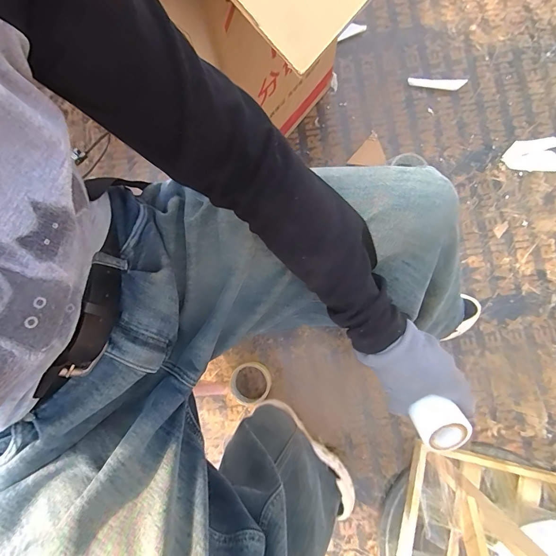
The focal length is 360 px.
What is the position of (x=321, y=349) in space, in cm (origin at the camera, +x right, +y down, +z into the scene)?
(9.7, 15.9, 79.2)

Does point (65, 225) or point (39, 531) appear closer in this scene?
point (65, 225)

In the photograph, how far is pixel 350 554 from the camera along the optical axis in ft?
2.419

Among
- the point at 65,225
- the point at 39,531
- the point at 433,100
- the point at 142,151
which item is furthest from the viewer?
the point at 433,100

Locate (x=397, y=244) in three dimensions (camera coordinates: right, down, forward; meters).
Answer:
(0.124, -0.035, 0.370)

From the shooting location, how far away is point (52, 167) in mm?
213

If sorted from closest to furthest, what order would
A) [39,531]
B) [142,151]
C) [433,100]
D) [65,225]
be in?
[65,225]
[142,151]
[39,531]
[433,100]

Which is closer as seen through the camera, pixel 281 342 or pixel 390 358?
pixel 390 358

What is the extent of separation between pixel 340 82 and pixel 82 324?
0.842 metres

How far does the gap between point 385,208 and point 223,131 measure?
0.578ft

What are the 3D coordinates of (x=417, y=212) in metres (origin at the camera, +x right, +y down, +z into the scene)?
(0.137, -0.065, 0.352)

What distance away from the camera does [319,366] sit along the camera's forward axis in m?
0.791

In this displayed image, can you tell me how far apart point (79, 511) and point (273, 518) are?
214 mm

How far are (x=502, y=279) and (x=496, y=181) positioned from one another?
230mm

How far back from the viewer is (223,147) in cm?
27.4

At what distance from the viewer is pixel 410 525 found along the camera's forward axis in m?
0.715

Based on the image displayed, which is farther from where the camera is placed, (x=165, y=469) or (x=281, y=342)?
(x=281, y=342)

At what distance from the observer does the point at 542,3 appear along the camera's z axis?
2.996 feet

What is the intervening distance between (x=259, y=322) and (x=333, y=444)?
0.464 m

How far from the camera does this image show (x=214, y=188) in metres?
0.316

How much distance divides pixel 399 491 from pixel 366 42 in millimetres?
1044

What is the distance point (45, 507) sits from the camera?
1.165 feet

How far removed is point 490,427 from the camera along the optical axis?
0.756 meters
